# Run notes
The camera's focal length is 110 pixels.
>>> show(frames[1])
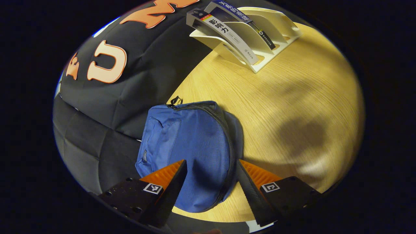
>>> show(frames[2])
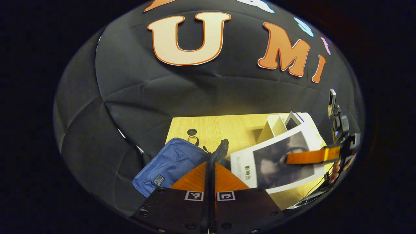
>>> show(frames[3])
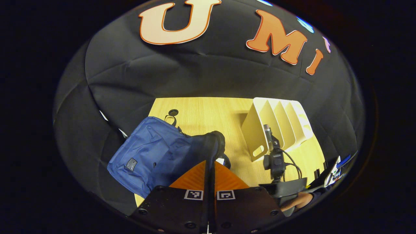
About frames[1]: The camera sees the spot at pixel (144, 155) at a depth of 31.9 centimeters.
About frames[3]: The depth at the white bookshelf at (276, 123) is 35.8 centimeters.
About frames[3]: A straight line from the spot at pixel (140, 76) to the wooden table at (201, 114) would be 40.6 centimeters long.
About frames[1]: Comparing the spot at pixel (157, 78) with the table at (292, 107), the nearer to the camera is the table at (292, 107).
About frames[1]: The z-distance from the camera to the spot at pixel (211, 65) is 41.2 centimeters.
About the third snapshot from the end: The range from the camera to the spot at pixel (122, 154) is 48.7 centimeters.
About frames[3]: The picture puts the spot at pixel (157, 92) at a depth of 55.5 centimeters.
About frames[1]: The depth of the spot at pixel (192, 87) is 47.4 centimeters.
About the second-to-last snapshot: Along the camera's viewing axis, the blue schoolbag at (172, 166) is 32.7 centimeters out.
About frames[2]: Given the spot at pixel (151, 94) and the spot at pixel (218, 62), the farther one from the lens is the spot at pixel (151, 94).
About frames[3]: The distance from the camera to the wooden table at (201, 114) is 55.9 centimeters.
